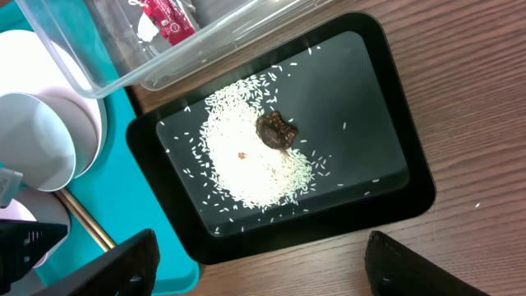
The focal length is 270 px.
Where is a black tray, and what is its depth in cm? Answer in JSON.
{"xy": [333, 91], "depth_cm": 26.1}
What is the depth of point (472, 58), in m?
0.229
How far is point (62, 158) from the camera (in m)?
0.358
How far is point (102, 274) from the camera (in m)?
0.064
